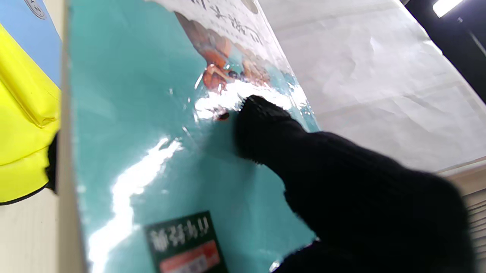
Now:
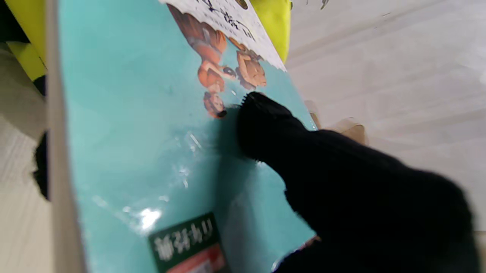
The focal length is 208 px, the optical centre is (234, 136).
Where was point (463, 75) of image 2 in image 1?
[317, 85]
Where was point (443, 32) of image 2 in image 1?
[304, 49]
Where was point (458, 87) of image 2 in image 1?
[314, 94]
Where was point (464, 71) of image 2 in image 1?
[317, 82]
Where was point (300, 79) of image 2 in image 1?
hidden
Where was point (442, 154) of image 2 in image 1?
hidden
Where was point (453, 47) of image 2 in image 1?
[311, 62]
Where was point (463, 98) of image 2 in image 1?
[317, 103]
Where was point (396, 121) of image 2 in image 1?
hidden
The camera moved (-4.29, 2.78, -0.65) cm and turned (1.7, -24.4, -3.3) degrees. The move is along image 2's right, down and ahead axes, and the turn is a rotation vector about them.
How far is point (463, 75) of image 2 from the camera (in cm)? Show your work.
Match in image 1: (317, 85)
Lens distortion: too large to triangulate
Estimated depth ≈ 47.6 cm
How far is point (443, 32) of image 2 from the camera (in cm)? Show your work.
Match in image 1: (304, 49)
Lens distortion: too large to triangulate
Estimated depth ≈ 53.4 cm
